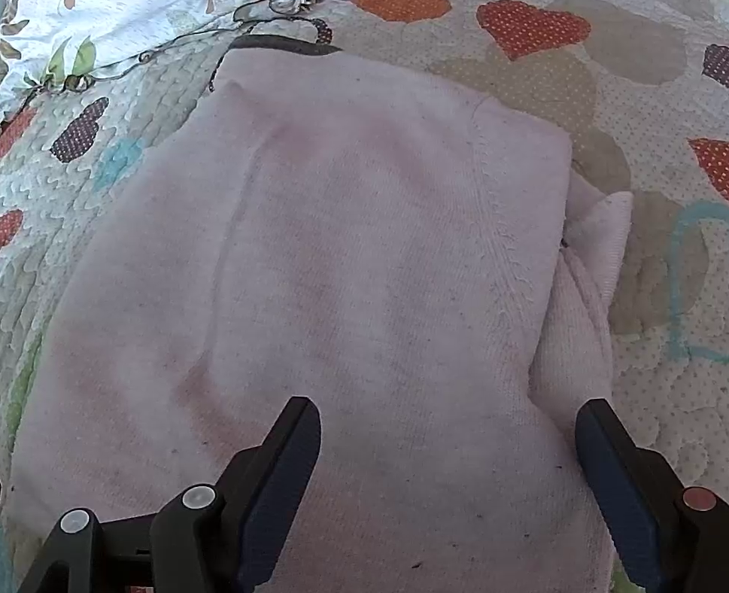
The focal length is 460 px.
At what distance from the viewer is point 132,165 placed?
292mm

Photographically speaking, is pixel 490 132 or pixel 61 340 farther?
pixel 490 132

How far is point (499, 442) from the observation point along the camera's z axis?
119 mm

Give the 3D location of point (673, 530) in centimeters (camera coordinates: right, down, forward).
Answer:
(5.0, 4.1, 5.8)

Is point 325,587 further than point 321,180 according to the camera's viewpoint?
No

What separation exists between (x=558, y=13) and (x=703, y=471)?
333 mm

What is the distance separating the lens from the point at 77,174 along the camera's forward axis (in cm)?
31.2

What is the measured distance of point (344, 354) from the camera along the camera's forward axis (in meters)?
0.147

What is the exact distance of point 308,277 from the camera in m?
0.163

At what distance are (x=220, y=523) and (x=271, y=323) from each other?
0.290 ft

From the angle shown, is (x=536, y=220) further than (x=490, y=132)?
No

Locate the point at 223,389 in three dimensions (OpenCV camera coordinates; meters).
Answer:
(-0.048, 0.030, 0.147)

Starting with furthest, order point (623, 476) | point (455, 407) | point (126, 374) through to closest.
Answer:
point (126, 374) > point (455, 407) > point (623, 476)

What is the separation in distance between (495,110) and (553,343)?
13.7 centimetres

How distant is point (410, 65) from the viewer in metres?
0.276

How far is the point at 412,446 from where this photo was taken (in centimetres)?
12.9

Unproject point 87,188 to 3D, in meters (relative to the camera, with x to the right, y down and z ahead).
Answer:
(-0.214, -0.077, 0.298)

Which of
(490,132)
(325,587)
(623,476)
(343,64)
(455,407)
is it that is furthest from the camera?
(343,64)

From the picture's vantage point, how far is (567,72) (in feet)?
0.819

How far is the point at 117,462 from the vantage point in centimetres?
13.3

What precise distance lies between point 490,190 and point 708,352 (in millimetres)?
120

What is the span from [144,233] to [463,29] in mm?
259

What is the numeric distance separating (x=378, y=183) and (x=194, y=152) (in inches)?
3.50
